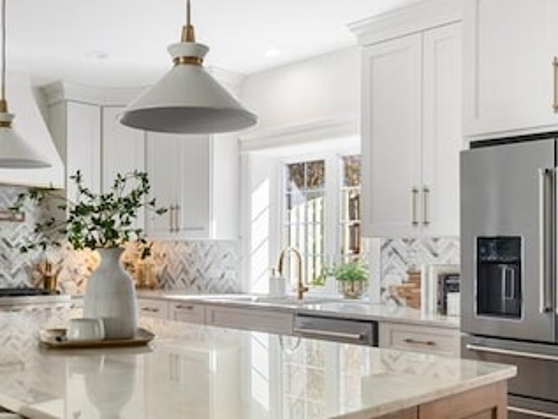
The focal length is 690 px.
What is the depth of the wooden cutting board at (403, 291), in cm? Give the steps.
Edges: (410, 268), (410, 308)
Actual size ≈ 24.2 cm
Apparent size = 308 - 268 = 40 px
Distance from the camera = focal length * actual size / apparent size = 690 * 24.2 / 40 = 417.4 cm
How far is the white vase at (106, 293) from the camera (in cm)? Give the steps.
Edges: (109, 247), (109, 339)
Actual size ≈ 33.9 cm
Apparent size = 339 - 247 = 92 px
Distance from the camera = focal length * actual size / apparent size = 690 * 33.9 / 92 = 254.2 cm
